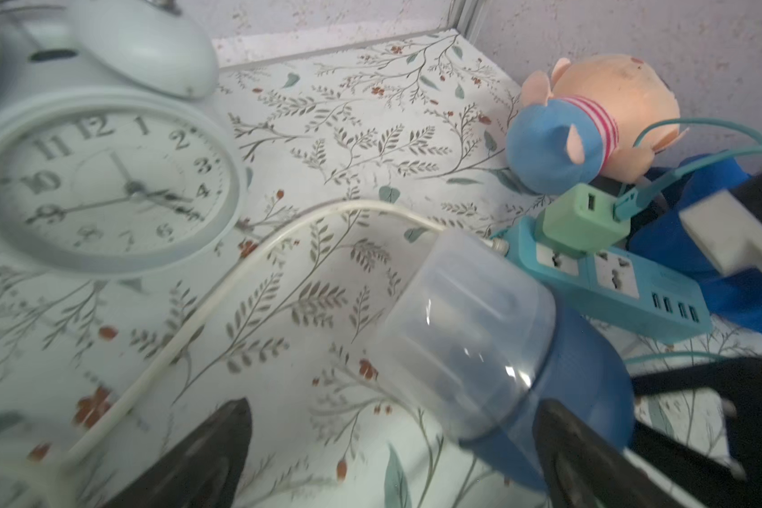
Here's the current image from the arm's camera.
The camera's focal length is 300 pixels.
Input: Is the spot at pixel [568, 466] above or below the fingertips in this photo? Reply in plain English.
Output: In the photo, the spot at pixel [568, 466] is below the fingertips.
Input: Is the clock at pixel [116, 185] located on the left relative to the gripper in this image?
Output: yes
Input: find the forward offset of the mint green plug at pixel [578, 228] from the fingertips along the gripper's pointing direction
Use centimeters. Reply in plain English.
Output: For the fingertips to be even with the mint green plug at pixel [578, 228], the arm must advance 12cm.
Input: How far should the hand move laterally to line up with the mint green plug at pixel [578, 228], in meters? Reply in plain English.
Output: The left-right offset of the mint green plug at pixel [578, 228] with respect to the end effector is 0.12m to the right.
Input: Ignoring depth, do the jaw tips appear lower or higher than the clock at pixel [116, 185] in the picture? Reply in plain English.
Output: In the picture, the jaw tips appear lower than the clock at pixel [116, 185].
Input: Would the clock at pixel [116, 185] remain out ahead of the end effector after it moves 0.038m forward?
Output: yes
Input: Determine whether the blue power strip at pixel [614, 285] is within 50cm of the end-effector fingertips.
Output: yes
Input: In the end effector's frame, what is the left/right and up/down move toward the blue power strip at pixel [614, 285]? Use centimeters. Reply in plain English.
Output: Aligning the claw with the blue power strip at pixel [614, 285] in the end effector's frame takes 16cm to the right and 4cm down.
